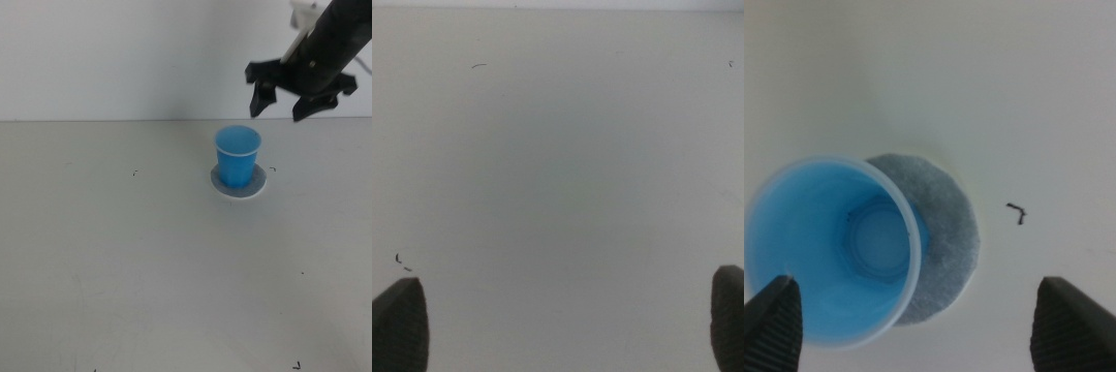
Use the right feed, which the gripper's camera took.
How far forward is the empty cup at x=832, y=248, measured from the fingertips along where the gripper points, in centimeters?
12.2 cm
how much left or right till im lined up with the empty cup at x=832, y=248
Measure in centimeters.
left by 3.9 cm
